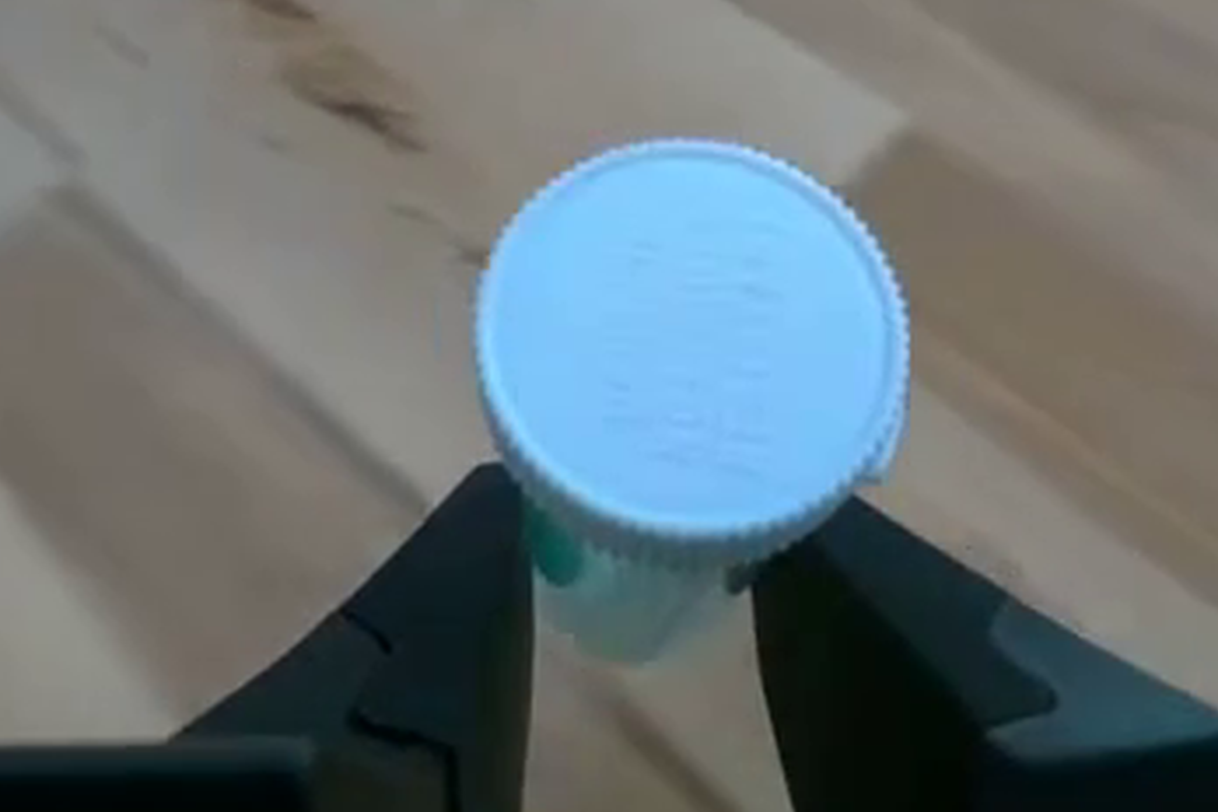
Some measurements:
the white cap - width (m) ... 0.03
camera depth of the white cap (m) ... 0.07
